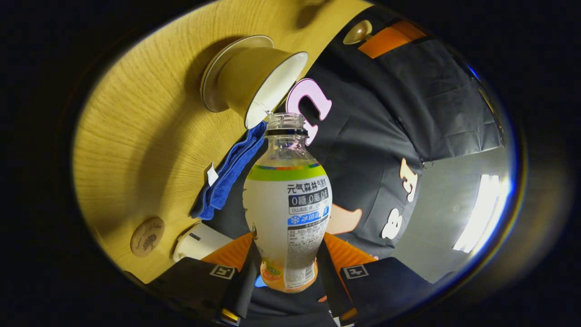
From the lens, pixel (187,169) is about 6.8 inches away.
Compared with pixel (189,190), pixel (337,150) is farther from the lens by 22.2 inches.
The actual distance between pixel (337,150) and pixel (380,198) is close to 17.6 inches.
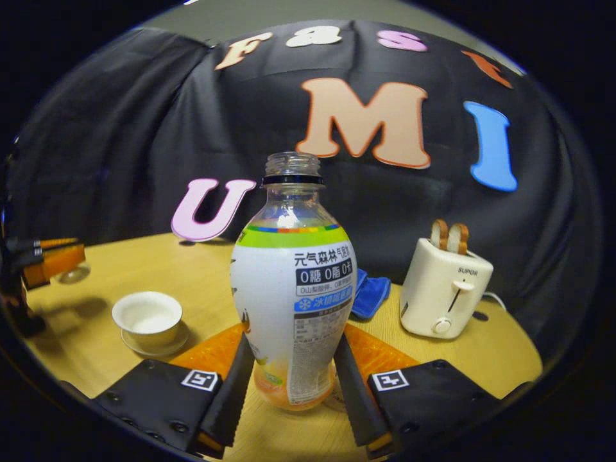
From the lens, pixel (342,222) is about 25.4 inches away.
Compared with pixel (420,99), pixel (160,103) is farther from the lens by 7.1 inches.
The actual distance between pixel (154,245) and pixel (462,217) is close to 38.5 inches.
